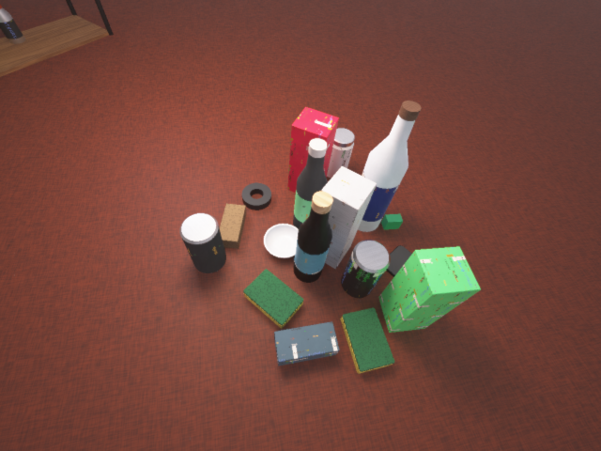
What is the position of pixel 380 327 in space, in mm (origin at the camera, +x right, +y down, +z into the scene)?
(147, 186, 548)

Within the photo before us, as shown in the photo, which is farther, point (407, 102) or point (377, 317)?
point (377, 317)

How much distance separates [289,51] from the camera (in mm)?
1155

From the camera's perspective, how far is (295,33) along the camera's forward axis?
4.085 feet

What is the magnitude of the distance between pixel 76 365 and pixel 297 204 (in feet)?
1.551

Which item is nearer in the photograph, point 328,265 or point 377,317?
point 377,317

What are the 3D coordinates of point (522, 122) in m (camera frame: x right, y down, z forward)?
(0.742, -0.343, 1.001)

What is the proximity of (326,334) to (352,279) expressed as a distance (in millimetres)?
109

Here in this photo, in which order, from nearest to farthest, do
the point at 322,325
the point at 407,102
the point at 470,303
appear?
the point at 407,102 < the point at 322,325 < the point at 470,303

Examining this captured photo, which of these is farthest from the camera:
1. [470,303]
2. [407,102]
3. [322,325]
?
[470,303]

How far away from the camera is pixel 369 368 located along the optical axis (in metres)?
0.506

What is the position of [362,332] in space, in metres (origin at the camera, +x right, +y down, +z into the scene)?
(0.113, 0.192, 0.540)

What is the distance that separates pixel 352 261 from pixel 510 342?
1.160ft

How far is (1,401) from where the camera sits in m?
0.461

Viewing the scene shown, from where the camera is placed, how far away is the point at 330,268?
0.636 metres

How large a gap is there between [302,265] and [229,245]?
176 mm

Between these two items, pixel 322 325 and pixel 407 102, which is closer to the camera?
pixel 407 102

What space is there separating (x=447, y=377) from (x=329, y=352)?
8.64 inches

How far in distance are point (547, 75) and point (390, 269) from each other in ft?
3.942

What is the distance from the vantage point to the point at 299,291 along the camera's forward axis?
1.970 ft

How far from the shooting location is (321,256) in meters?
0.528

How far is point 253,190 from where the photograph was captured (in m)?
0.721

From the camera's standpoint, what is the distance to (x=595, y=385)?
0.542 metres
